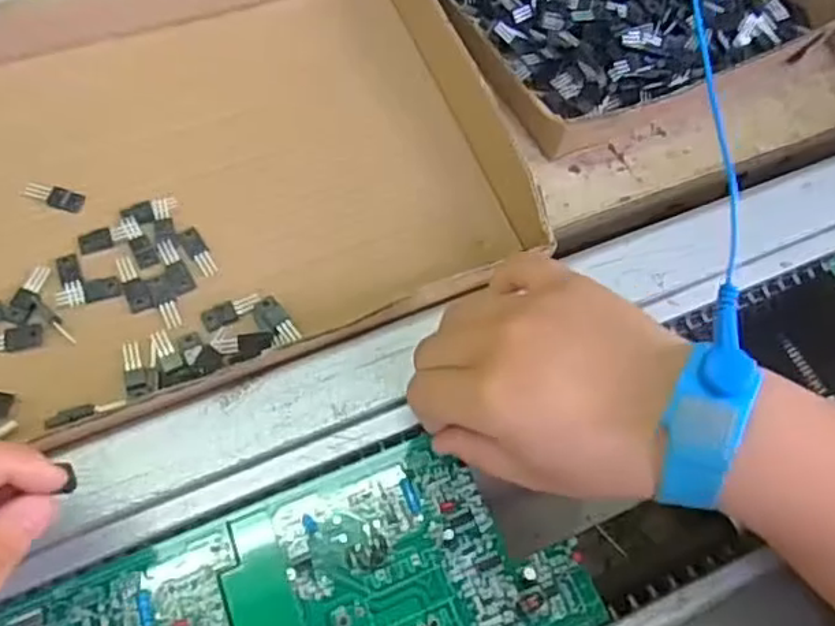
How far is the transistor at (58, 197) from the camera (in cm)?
37.8
